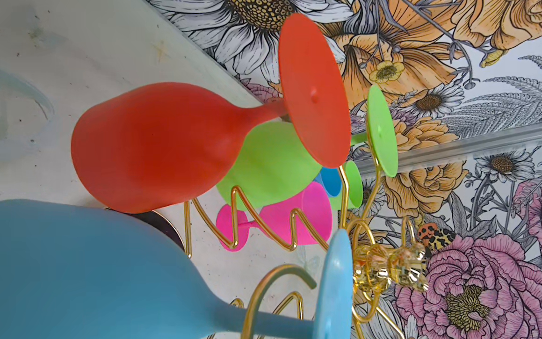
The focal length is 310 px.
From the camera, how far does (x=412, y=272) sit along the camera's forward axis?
185 millimetres

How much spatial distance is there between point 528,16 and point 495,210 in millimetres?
420

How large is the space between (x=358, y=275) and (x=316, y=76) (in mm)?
121

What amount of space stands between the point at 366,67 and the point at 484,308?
567 mm

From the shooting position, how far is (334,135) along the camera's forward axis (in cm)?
17.6

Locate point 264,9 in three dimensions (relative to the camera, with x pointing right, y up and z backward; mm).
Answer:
(-4, 224, -501)

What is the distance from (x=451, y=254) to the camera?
2.369 feet

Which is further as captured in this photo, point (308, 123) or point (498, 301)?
point (498, 301)

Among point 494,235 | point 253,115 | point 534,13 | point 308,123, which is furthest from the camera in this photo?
point 494,235

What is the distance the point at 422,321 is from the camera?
2.332 ft

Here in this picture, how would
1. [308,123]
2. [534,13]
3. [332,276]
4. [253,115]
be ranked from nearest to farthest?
[332,276] → [308,123] → [253,115] → [534,13]

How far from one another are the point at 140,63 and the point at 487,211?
2.541 feet

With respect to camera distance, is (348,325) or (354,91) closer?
(348,325)

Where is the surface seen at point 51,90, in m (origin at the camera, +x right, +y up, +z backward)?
(-0.223, 0.074, -0.370)

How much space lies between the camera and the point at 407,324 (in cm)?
73.1

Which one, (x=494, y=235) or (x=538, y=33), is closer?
(x=538, y=33)

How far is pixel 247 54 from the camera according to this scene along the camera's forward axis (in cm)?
58.6

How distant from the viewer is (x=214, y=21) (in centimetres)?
53.1

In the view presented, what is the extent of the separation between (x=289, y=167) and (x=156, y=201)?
0.117 meters

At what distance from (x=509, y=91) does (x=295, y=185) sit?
1.884 ft

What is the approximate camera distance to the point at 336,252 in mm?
104

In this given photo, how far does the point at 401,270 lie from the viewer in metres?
0.187

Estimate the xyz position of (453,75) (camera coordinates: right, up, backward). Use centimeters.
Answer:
(35.2, 16.9, -57.5)
